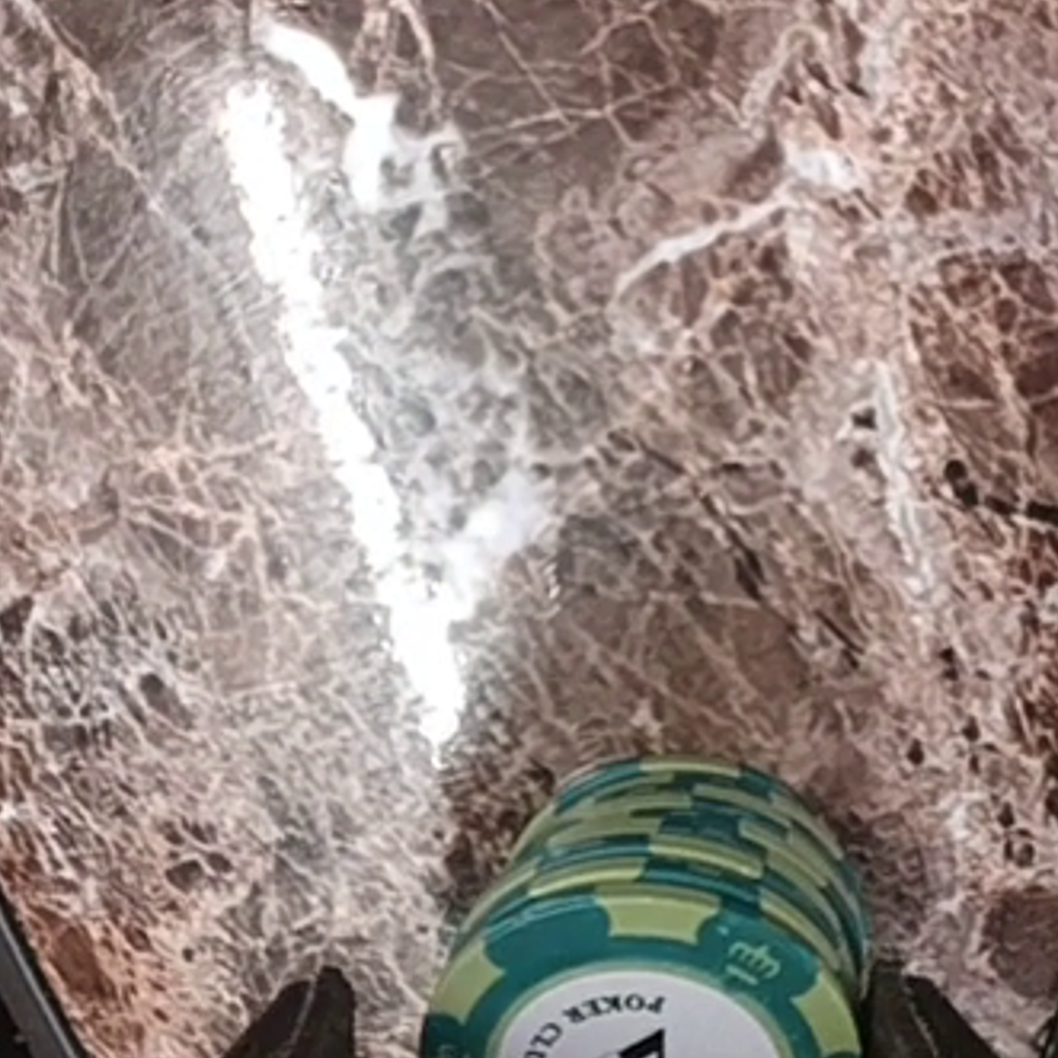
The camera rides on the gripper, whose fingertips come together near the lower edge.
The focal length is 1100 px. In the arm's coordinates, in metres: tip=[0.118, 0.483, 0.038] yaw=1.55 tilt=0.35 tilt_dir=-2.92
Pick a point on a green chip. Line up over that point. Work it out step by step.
Green chip: pixel (637, 1043)
Going straight down, the gripper lands at: (607, 1033)
Error right in the image ≈ 0.003 m
Error up in the image ≈ 0.005 m
Image right, in the arm's axes = (cos(yaw), sin(yaw)) = (cos(1.55), sin(1.55)) = (0.021, 1.000)
Image up, in the arm's axes = (-sin(yaw), cos(yaw)) = (-1.000, 0.021)
Move = error right · image right + error up · image up = 0.003 · (0.021, 1.000) + 0.005 · (-1.000, 0.021) = (-0.005, 0.003) m
Goal = tip + move = (0.118, 0.483) + (-0.005, 0.003) = (0.113, 0.486) m
Length of the move = √((-0.005)² + 0.003²) = 0.006 m
Lined up already (within 0.02 m)? 0.006 < 0.02, so yes
